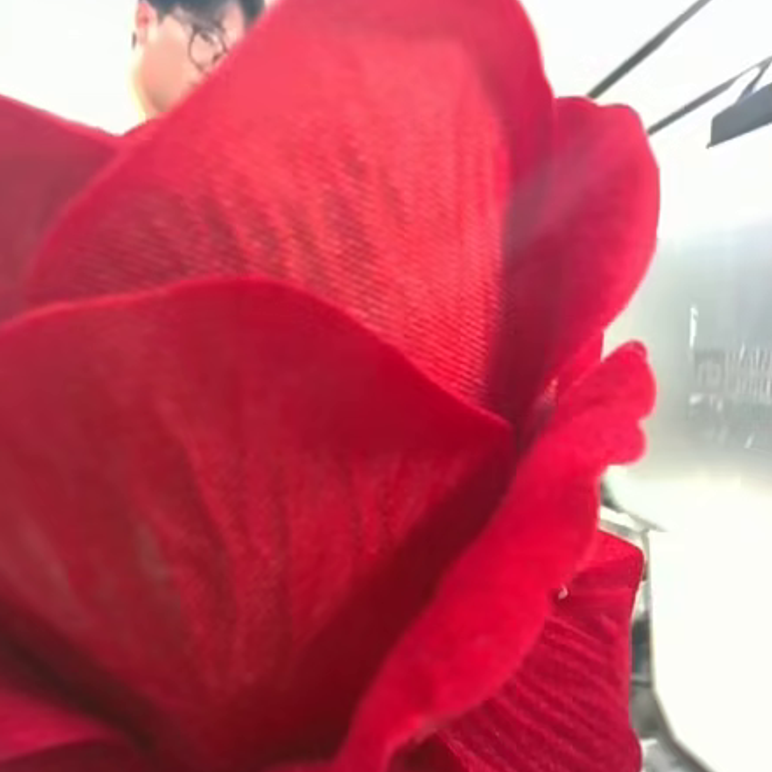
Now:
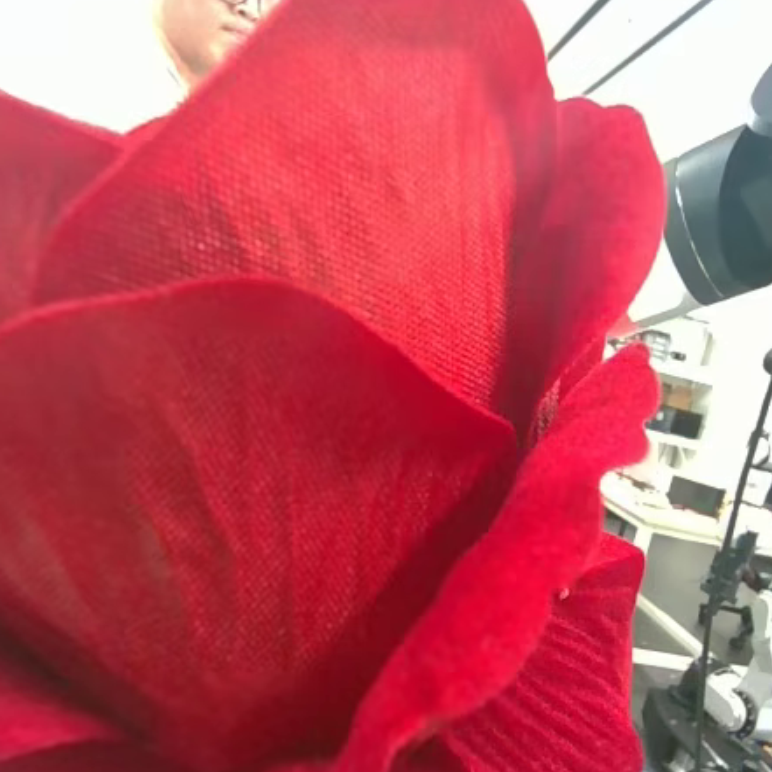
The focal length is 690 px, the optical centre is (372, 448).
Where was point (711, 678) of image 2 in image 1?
hidden
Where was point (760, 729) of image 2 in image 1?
out of view
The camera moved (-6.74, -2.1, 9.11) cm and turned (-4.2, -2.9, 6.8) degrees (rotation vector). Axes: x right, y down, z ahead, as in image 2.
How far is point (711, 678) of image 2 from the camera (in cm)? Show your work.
In image 1: hidden, so can't triangulate
Depth by eye ≈ 223.8 cm
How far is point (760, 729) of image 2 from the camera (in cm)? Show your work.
In image 1: out of view, so can't triangulate
Depth by eye ≈ 209.8 cm
